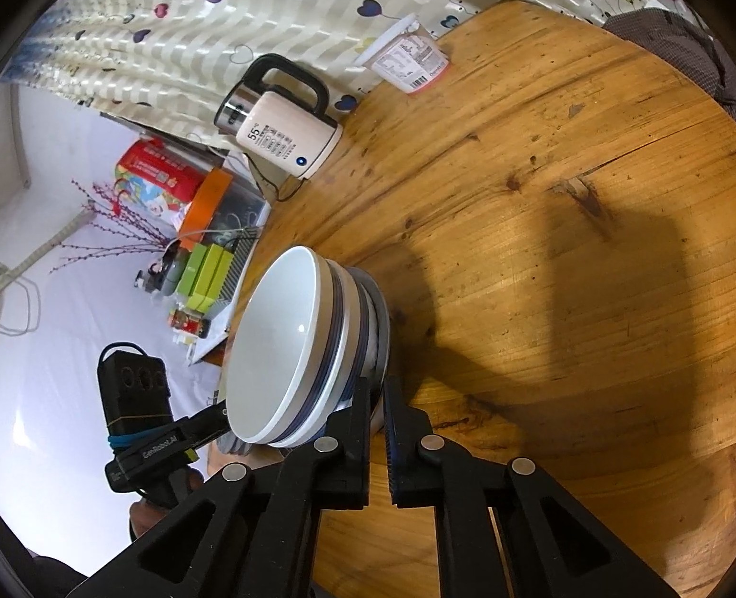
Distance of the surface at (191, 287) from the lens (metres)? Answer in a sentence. I'd say 0.704 m.
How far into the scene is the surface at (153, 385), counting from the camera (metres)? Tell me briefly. 0.215 m from the camera.
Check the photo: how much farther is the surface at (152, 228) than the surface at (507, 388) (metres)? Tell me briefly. Estimated 0.796 m.
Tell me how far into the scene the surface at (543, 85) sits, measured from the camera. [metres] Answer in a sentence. The depth is 0.155 m.
